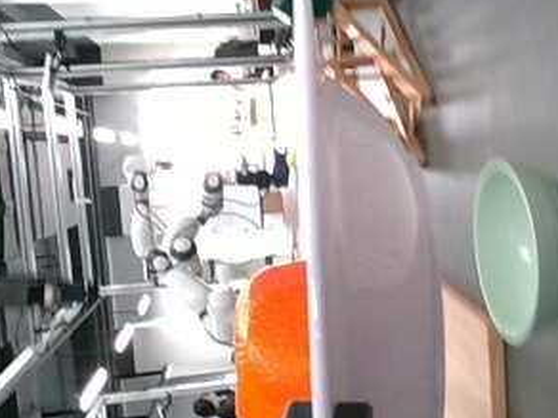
> For the point at (341, 71) and the point at (516, 12), how much farther from the camera is the first? No need to be exact. Don't use digits.
Fifty-four centimetres.
> What's the camera's distance to the point at (400, 220)? No need to be exact. Don't use digits.
Nineteen centimetres.
> Give the depth of the point at (497, 14) relative to the camera. No need to be exact. Don't use digits.
Sixty-six centimetres.
> Need depth of the point at (450, 182) from the camera. No need to be exact. Don't use digits.
Eighty-six centimetres.
> What's the depth to the point at (421, 67)? No need to be exact. Don't use digits.
Ninety-four centimetres.
> what is distance of the point at (343, 193) to the camera
No need to be exact. Don't use digits.
Eighteen centimetres.
> From the point at (497, 14), how far is the point at (400, 220)? No need to be exact. Don't use digits.
Fifty-four centimetres.
> The point at (343, 193) to the point at (341, 71), how far? No need to be exact. Don't use digits.
One hundred centimetres.
